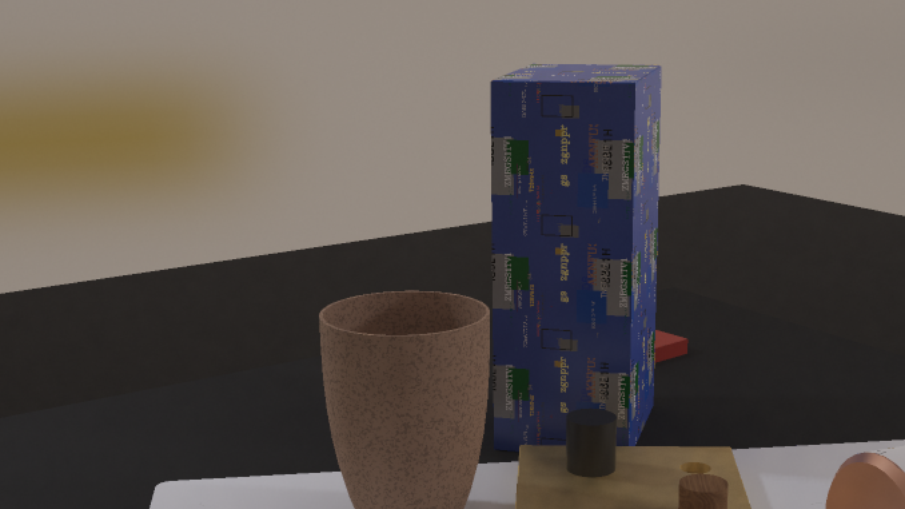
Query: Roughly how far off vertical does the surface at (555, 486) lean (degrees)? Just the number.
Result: 90
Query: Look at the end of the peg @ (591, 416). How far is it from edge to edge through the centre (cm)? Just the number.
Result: 3
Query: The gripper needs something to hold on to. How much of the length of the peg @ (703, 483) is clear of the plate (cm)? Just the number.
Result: 2
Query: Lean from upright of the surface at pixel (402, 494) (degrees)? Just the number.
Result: 15
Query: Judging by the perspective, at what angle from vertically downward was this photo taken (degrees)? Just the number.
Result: 77
